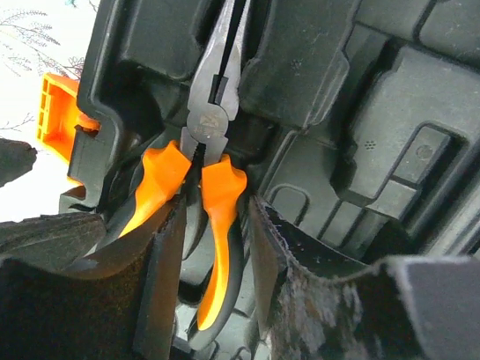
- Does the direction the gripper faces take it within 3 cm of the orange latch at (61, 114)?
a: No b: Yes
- a
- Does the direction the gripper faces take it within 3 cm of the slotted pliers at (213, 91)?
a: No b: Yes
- a
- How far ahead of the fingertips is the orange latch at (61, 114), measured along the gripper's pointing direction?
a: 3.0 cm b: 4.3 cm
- b
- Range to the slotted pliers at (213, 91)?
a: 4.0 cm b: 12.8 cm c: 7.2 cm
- b
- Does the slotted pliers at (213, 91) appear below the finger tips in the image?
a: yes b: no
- b
